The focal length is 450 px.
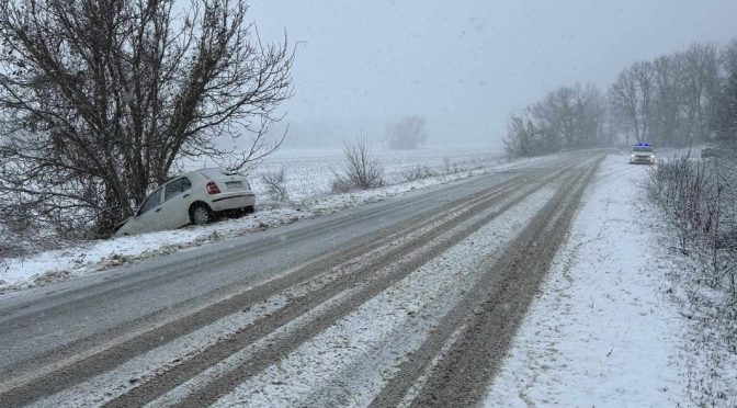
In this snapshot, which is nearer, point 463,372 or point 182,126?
point 463,372

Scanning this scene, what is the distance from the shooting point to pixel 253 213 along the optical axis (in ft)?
41.3

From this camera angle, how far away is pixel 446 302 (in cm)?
479

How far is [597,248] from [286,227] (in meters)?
6.47

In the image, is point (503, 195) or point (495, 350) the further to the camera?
point (503, 195)

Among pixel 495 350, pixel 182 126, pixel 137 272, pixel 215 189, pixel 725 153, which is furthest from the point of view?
pixel 725 153

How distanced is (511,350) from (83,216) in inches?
486

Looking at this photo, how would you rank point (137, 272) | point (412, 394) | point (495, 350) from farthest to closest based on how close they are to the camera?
point (137, 272), point (495, 350), point (412, 394)

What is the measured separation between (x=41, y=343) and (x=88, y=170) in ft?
30.2

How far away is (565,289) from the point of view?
5172 millimetres

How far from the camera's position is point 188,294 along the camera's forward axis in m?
5.29

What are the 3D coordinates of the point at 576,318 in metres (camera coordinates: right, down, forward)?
(1.97, 1.09, 4.29)

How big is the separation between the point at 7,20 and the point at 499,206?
40.7 ft

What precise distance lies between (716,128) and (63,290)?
155 ft

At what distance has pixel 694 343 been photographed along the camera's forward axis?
12.2ft

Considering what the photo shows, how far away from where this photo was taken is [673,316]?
4301 mm

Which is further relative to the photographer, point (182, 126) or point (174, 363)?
point (182, 126)

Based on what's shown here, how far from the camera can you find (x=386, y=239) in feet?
26.8

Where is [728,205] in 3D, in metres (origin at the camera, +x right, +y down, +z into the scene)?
(8.52, 0.04, 10.69)

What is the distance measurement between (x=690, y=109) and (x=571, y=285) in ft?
276

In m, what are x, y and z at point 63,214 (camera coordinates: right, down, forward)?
(-8.11, 0.28, 12.00)

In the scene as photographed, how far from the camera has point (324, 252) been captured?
7.29 m

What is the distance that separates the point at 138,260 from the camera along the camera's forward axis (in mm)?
7723
